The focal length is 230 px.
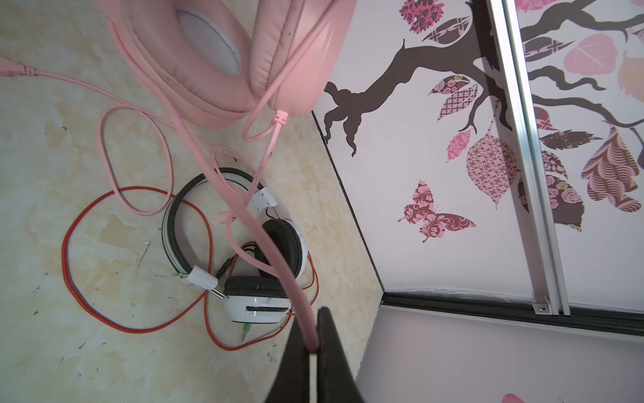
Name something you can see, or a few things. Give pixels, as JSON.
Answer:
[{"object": "pink cord", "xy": [280, 272]}]

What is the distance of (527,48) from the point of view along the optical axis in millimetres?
408

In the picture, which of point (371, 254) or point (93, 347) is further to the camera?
point (371, 254)

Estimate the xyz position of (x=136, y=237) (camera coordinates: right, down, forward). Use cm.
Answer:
(-21.5, 5.3, 27.7)

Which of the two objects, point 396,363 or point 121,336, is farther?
point 396,363

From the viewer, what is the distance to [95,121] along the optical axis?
0.266m

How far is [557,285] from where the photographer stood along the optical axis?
513 millimetres

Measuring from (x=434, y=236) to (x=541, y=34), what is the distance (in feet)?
1.524

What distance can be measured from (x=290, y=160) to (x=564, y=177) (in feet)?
1.856

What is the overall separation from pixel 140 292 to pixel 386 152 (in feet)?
1.898

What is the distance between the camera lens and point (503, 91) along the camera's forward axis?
17.69 inches

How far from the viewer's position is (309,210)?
537 millimetres

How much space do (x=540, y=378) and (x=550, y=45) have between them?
61.7 centimetres

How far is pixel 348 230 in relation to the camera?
0.655 metres

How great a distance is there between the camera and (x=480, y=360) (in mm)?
549

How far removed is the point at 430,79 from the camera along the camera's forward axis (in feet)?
1.650

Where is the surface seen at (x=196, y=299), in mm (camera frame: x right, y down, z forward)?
(-162, 142, 316)
